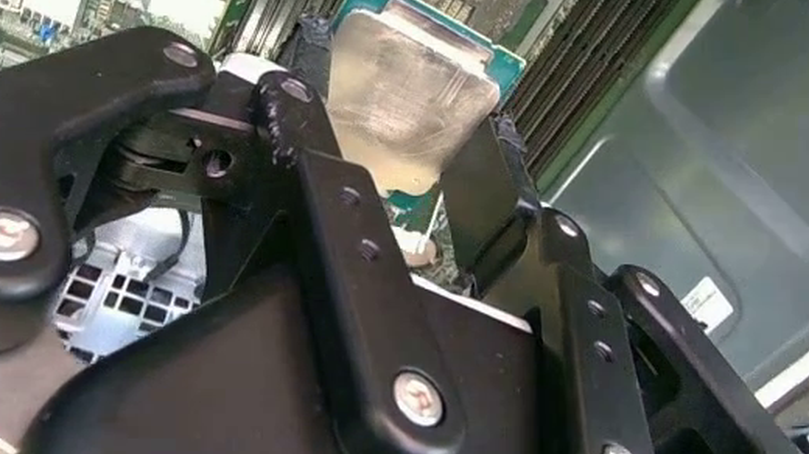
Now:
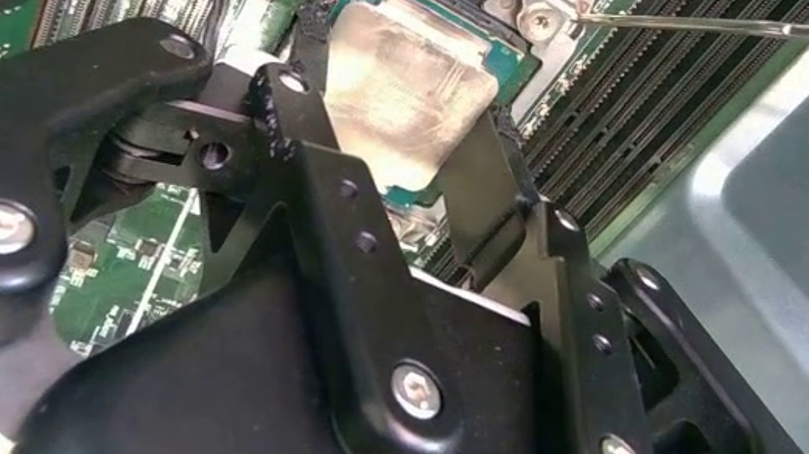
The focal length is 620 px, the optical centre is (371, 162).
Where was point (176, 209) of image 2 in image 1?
hidden
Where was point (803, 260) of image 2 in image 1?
[708, 108]
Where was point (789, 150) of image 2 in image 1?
[703, 50]
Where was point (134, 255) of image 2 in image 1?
hidden
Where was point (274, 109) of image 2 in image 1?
on the gripper
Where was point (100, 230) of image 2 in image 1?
hidden
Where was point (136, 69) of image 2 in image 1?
on the gripper
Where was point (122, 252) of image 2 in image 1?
hidden
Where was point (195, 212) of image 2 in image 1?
hidden
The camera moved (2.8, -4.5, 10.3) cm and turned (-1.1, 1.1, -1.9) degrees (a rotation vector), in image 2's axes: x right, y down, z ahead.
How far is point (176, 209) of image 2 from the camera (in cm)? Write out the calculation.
Same point in image 1: hidden, so can't triangulate
Estimated depth ≈ 17.3 cm
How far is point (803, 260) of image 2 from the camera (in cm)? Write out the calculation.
Same point in image 1: (708, 108)
Lens distortion: small
Corrected for the turn = (708, 108) rotated by (1.1, -1.1, 1.9) degrees = (695, 108)
Parallax in y = 108 - 260 = -152 px
Pixels from centre = 108 - 162 = -54 px
Depth = (focal length * move down - pixels from centre * move ahead) / parallax = (620 * (-4.5) - (-54) * 10.3) / (-152) = (-2790 - (-556.2)) / (-152) = -2233.8 / (-152) = 14.7 cm
